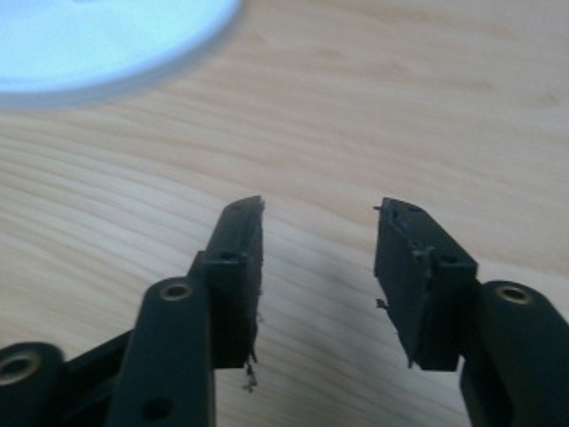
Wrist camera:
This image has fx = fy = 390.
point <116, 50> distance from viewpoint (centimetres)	21.6
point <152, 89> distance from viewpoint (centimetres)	20.9
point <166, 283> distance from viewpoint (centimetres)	7.3
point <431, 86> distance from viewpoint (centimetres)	21.5
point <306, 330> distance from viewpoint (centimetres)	13.5
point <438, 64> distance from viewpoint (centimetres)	22.6
